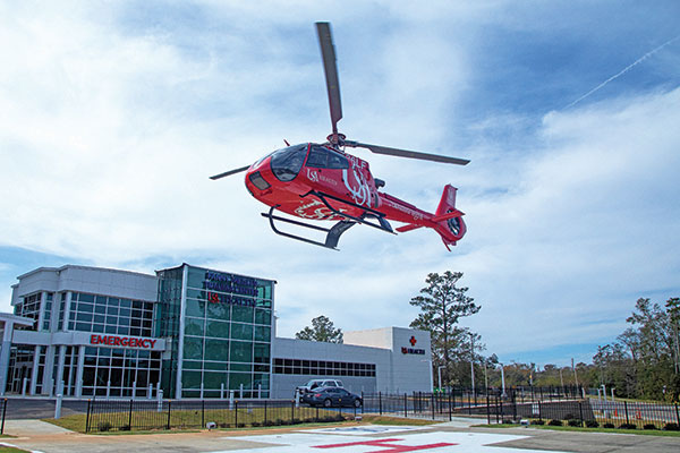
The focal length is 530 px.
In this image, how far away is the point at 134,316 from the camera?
118ft

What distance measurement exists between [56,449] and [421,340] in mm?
44874

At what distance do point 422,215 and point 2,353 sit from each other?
2474 cm

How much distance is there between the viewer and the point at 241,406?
30.6 m

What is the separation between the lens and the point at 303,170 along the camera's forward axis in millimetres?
13852

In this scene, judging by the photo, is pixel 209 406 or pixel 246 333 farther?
pixel 246 333

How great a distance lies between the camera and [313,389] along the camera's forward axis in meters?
30.6

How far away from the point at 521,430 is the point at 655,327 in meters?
57.2

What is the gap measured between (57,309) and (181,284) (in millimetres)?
7645

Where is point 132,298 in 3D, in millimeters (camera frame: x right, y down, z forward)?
(-14065, 4867, 35562)

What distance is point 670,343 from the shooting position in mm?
63750

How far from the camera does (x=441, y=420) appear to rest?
2606 centimetres

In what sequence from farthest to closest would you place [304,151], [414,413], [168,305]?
[168,305] > [414,413] > [304,151]

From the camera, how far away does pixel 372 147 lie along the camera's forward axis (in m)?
15.5

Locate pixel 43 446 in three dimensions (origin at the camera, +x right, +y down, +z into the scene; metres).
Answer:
(-7.45, 5.54, 13.21)

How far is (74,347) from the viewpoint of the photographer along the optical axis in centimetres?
3188

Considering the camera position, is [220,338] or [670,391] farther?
[670,391]

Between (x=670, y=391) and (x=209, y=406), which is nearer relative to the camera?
(x=209, y=406)

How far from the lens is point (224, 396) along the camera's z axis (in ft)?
118

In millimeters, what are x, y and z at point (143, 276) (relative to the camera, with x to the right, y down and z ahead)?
(-13637, 3498, 36469)

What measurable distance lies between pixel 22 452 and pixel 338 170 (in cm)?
1011

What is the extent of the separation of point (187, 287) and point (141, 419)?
14723 mm

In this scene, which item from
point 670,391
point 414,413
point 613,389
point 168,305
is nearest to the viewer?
point 414,413
